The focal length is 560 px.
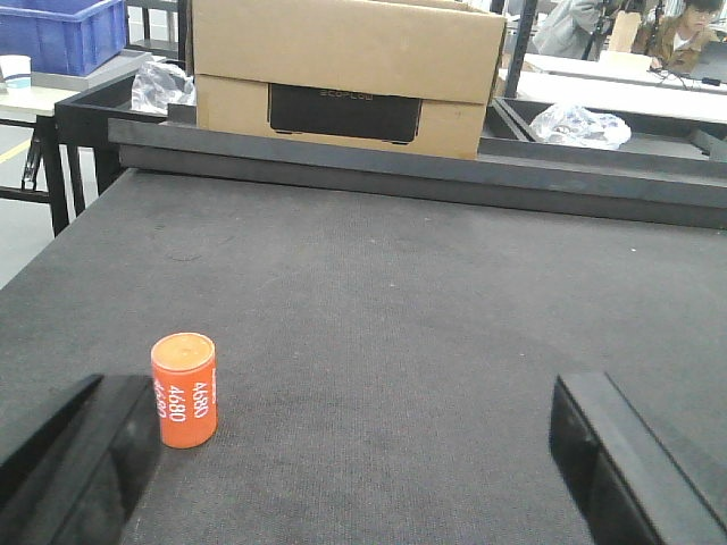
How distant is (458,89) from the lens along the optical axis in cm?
89.1

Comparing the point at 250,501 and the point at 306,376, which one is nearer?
the point at 250,501

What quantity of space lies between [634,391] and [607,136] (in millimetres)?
1260

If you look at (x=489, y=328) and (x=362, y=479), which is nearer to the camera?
(x=362, y=479)

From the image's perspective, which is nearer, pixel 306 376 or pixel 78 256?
pixel 306 376

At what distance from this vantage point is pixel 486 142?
1.17 metres

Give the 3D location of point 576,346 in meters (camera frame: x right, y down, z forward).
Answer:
(0.250, 0.109, 0.624)

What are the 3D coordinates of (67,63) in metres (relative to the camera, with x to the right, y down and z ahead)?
(-0.716, -0.472, 1.436)

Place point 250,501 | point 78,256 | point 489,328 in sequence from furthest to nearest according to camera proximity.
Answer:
point 78,256 > point 489,328 > point 250,501

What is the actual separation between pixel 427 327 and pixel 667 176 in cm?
82.5

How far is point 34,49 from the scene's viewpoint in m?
1.43

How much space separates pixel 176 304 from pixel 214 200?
287mm

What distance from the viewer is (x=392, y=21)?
837 mm

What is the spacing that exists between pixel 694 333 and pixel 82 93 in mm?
1358

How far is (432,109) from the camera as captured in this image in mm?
912

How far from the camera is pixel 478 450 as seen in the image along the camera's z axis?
47.8 cm

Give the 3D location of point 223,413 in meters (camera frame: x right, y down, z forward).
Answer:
(-0.108, 0.141, 0.482)

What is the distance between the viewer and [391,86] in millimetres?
884

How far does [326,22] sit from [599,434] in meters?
0.83

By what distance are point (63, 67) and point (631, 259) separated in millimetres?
1381

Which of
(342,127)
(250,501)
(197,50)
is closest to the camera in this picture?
(250,501)

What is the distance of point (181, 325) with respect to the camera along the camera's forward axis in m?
0.58

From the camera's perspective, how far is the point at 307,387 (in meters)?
0.52
